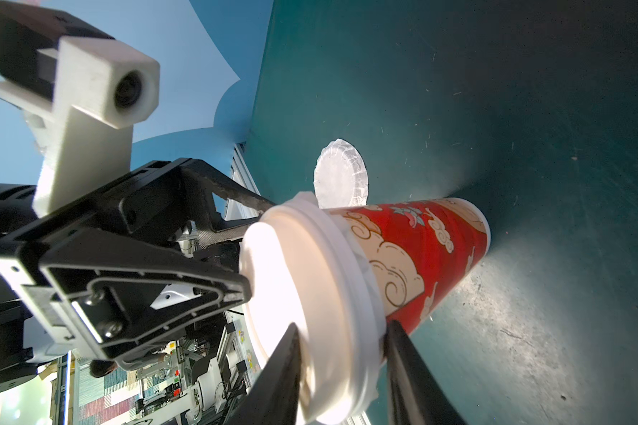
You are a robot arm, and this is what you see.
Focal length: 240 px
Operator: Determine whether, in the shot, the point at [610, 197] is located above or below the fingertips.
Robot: above
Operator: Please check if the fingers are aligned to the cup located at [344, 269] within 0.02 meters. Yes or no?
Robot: no
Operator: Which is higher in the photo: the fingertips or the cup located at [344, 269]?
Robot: the cup located at [344, 269]
